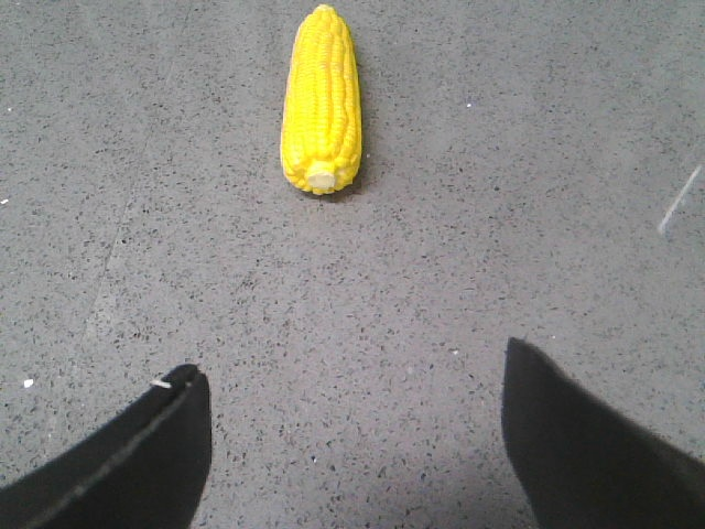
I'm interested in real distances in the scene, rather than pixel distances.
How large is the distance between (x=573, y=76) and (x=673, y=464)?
0.395 m

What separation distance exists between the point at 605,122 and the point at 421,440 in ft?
0.856

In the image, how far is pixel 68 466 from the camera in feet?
0.250

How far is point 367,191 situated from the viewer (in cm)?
35.0

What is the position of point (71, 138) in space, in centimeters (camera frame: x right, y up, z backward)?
(-19.2, 7.8, -37.9)

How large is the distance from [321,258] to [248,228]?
0.167 feet

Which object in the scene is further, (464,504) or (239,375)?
(239,375)

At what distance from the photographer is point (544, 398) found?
0.095 m

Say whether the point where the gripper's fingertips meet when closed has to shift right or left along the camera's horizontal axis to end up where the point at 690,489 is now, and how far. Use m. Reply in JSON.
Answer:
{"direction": "right", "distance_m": 0.038}

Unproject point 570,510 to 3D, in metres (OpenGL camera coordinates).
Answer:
(0.036, -0.042, -0.088)

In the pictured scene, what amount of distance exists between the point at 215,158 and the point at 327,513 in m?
0.234

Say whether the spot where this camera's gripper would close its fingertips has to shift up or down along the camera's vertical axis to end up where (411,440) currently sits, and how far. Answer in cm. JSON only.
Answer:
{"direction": "down", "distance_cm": 5.8}

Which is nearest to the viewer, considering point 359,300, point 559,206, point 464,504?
point 464,504

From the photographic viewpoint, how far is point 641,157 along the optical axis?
36.2 cm

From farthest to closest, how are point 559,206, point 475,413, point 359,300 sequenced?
point 559,206
point 359,300
point 475,413

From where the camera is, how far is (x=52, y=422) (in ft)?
0.876

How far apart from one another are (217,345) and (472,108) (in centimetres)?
24.4

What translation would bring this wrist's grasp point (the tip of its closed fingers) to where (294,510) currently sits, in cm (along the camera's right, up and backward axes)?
(-2.7, -8.3, -12.6)

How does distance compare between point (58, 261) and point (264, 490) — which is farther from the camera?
point (58, 261)

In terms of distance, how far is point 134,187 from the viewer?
0.353 m

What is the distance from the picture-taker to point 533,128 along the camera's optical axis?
14.96 inches

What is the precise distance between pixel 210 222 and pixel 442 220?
143 millimetres

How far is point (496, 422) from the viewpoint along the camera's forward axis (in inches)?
10.36

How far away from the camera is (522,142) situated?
1.222ft

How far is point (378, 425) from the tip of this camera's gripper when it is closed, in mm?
156

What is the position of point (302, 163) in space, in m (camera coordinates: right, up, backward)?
(-0.027, 0.052, -0.318)
